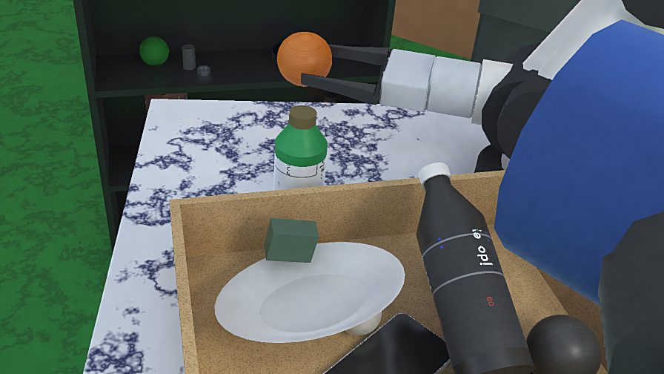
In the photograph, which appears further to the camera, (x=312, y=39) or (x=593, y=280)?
(x=312, y=39)

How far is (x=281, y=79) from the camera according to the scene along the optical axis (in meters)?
1.631

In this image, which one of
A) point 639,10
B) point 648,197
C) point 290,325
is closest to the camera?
point 648,197

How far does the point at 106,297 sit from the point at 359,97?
0.385 metres

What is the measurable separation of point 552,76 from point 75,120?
1988 millimetres

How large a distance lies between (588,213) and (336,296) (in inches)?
17.14

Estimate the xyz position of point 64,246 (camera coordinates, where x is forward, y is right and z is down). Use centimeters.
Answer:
(189.9, -73.1, 16.3)

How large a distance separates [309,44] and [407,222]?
0.265 meters

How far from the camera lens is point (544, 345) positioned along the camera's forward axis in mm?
615

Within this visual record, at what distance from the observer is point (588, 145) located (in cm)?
23.7

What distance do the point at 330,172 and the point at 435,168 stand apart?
0.806ft

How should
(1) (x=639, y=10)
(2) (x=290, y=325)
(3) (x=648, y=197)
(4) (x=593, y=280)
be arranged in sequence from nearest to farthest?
(3) (x=648, y=197) → (4) (x=593, y=280) → (2) (x=290, y=325) → (1) (x=639, y=10)

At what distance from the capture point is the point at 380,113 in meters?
1.027

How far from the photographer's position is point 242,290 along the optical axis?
0.679 m

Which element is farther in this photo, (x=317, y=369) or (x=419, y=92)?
(x=419, y=92)

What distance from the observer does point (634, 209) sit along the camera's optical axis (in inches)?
8.96

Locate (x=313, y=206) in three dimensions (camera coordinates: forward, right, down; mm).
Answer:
(747, -20, 21)

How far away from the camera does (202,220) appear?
0.723 m

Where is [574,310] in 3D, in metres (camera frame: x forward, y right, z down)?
(0.708, 0.247, 0.125)

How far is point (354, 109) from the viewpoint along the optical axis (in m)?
1.030

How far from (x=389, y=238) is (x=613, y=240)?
22.21 inches

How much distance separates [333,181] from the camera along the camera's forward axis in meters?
0.882
